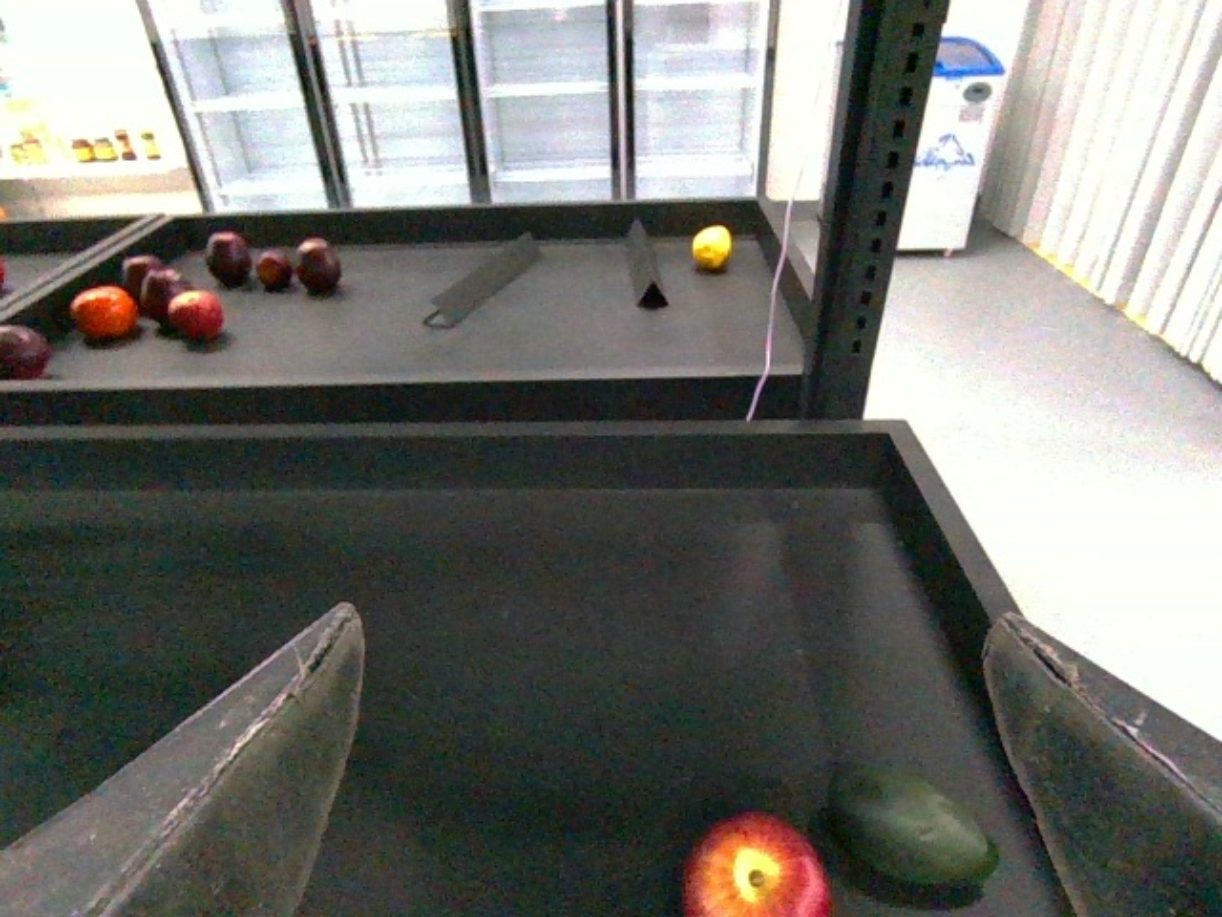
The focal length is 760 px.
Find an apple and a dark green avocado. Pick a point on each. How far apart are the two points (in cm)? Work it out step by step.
Apple: at (758, 870), depth ≈ 40.6 cm
Dark green avocado: at (915, 828), depth ≈ 44.6 cm
Difference across the image ≈ 10.0 cm
Depth difference = 44.6 − 40.6 = 4.0 cm
Distance = √(difference across the image² + depth difference²) = √(10.0² + 4.0²) = 10.8 cm
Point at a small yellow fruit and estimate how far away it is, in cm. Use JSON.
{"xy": [711, 247], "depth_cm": 131.9}
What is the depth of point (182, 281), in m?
1.210
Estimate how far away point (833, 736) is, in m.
0.552
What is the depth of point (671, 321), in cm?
115.8
